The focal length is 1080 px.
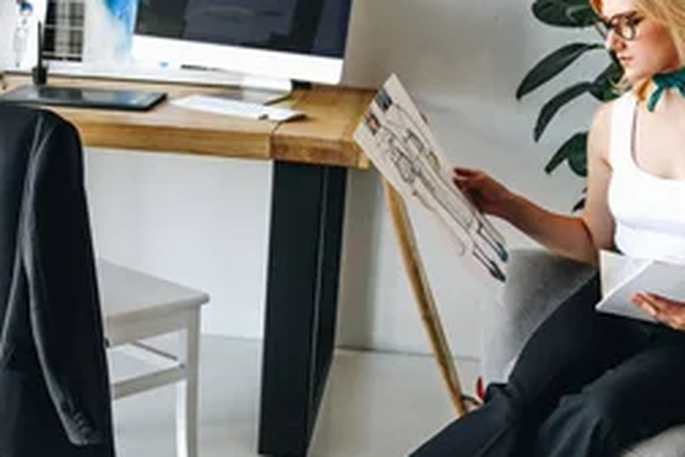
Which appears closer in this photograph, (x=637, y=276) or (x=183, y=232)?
(x=637, y=276)

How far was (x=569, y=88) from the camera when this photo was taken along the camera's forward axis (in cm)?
265

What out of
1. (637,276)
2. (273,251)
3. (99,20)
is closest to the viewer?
(637,276)

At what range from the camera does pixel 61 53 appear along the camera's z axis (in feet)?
9.18

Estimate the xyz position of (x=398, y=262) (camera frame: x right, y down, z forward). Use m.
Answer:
(0.15, 0.09, 3.02)

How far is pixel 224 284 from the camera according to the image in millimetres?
3100

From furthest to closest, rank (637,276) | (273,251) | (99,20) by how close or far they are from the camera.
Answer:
(99,20) > (273,251) > (637,276)

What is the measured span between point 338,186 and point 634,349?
1055 millimetres

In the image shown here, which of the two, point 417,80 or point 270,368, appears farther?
point 417,80

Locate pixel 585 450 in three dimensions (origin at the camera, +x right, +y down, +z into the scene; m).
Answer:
(0.38, 0.35, 1.73)

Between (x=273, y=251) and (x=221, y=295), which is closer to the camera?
(x=273, y=251)

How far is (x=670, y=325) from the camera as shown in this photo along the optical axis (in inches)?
69.3

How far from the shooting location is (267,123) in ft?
7.44

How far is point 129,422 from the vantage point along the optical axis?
8.49 ft

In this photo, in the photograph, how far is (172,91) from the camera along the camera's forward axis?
8.70ft

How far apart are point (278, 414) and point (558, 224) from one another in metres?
0.80

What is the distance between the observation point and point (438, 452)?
1.79 m

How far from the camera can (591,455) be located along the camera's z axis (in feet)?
5.69

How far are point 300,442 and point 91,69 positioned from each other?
1098 mm

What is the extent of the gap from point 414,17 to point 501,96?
31cm

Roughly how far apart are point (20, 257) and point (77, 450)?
0.38 m

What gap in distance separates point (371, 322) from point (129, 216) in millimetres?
756

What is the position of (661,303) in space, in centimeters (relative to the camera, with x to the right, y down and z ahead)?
(49, 12, 170)
